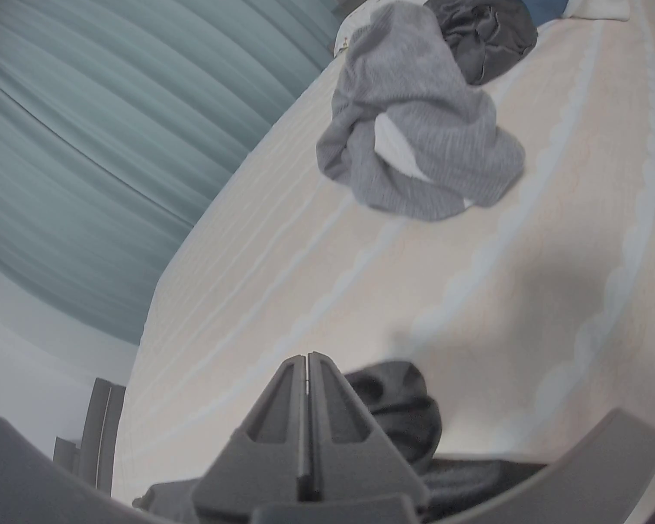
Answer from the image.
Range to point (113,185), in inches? Estimated at 36.2 inches.
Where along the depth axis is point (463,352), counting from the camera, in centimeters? Its depth is about 11.2 centimeters.
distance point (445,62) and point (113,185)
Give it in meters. Looks like 1.597 meters.
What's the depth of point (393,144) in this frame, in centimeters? 16.5 centimeters, roughly.
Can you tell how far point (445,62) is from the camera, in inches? Roughly 4.3 inches.
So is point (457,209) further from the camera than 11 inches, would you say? No
